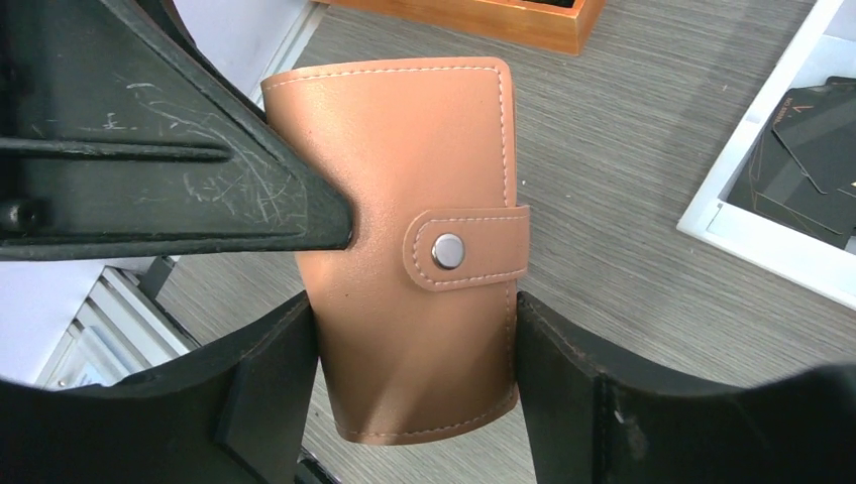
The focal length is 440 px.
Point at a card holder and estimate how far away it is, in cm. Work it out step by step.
Pixel: (400, 125)
Opposite edges: (384, 60), (433, 439)
Span in pixels = √((433 - 384)² + (439 - 60)²) = 382 px
Real span ≈ 10.3 cm
Depth = focal length × real span / span in pixels = 440 × 10.3 / 382 = 11.9 cm
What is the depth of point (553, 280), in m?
0.326
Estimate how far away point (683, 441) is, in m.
0.053
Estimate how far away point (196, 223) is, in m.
0.102
